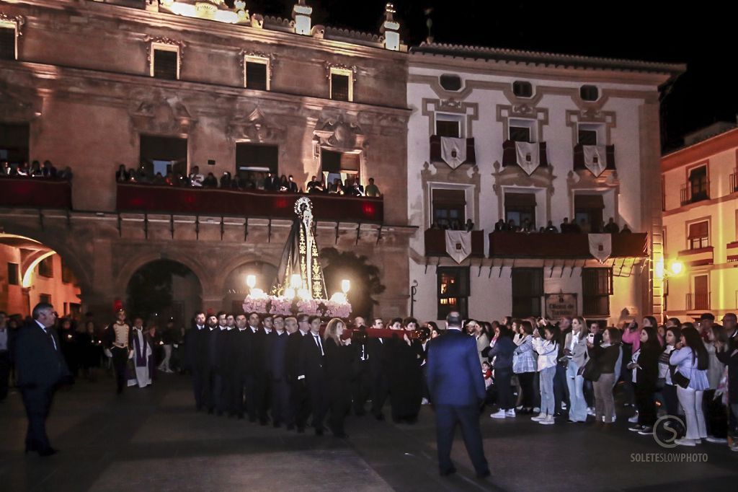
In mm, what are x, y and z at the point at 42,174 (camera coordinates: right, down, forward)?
(-10709, -2355, 22406)

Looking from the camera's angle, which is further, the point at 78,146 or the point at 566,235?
the point at 566,235

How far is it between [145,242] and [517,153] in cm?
1539

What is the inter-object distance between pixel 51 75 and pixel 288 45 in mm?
8510

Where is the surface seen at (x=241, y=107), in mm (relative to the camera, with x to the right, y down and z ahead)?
(-4789, -5223, 25688)

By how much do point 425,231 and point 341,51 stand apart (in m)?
7.89

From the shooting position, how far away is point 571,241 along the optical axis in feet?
93.4

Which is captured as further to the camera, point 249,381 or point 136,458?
point 249,381

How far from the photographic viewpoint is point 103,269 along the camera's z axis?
23.5 m

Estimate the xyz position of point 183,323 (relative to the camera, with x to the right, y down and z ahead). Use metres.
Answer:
(-7.45, 3.11, 27.39)

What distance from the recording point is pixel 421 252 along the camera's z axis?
90.5ft

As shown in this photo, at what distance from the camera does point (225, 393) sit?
13.4 meters

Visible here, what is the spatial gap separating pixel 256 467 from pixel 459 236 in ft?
64.5

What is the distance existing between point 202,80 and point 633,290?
19.9 metres

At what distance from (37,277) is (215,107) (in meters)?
12.0

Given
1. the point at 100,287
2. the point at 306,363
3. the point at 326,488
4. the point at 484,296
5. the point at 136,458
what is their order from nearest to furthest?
the point at 326,488 < the point at 136,458 < the point at 306,363 < the point at 100,287 < the point at 484,296

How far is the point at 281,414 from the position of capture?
11.9 meters

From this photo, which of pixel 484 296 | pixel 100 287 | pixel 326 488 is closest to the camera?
pixel 326 488

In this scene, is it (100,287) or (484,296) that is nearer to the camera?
(100,287)

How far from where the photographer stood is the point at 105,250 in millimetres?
23547

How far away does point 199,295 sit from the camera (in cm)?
2502

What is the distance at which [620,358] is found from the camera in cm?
1359

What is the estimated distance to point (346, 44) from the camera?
27000 mm
